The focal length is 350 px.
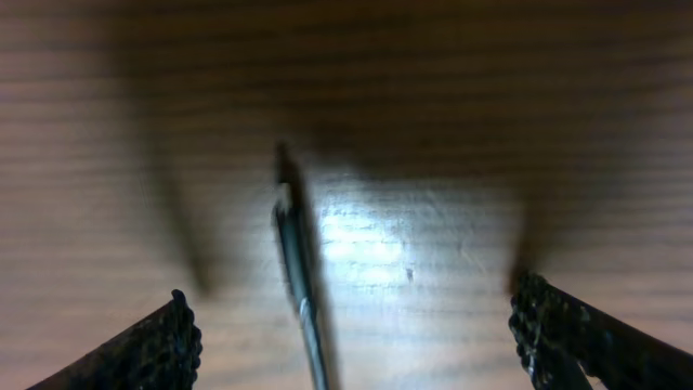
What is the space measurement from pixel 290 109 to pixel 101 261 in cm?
7.1

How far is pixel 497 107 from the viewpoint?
0.074 meters

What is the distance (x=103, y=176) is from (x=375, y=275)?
7.3 cm

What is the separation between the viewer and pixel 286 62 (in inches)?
2.80

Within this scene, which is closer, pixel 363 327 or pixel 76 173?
pixel 76 173

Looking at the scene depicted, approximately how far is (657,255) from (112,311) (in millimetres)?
156

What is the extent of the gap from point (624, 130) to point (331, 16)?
67 millimetres

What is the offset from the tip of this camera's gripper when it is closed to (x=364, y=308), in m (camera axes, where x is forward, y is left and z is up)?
(0.008, -0.006, 0.001)

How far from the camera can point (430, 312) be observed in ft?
0.339

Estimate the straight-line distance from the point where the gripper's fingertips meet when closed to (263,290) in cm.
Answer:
2.5

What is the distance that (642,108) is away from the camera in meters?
0.073

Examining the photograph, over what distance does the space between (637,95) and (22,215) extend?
0.148 metres

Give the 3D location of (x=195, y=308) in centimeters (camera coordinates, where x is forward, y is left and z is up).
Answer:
(10.5, 4.4, -3.4)

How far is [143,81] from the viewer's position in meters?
0.074

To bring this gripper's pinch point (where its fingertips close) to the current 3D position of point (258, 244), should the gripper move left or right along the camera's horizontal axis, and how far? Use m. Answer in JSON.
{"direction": "left", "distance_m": 0.022}

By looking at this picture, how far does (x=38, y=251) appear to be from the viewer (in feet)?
0.316

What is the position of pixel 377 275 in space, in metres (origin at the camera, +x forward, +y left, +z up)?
(0.097, -0.009, -0.023)

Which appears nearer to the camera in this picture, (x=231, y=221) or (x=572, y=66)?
(x=572, y=66)

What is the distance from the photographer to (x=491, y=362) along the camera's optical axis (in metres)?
0.113

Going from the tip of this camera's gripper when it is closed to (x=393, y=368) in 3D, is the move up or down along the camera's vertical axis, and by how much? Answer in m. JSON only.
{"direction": "down", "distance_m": 0.023}

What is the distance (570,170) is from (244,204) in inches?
3.06

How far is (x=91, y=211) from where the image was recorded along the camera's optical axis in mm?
90

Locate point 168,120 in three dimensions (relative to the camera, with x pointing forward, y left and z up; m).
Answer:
(0.077, 0.039, 0.016)

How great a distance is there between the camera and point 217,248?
94 millimetres

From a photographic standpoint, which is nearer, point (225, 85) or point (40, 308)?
point (225, 85)
